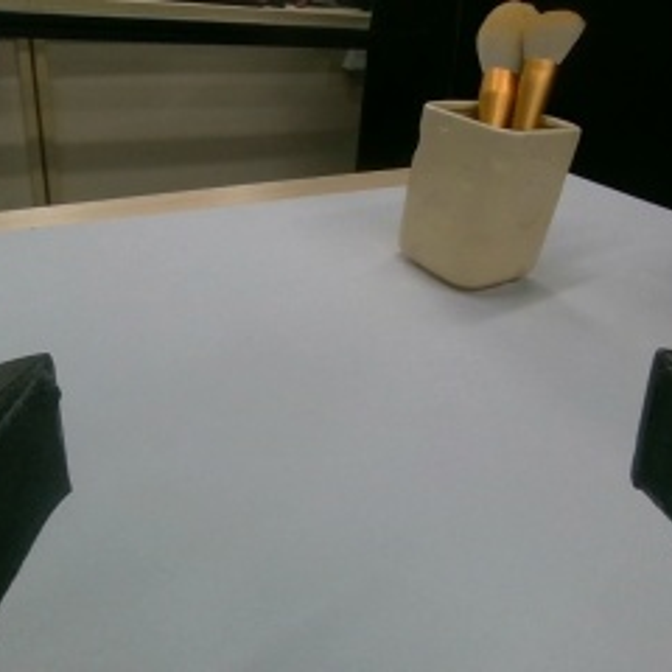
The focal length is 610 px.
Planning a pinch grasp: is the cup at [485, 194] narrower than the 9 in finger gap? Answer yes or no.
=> yes
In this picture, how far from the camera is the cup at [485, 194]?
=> 0.377 m
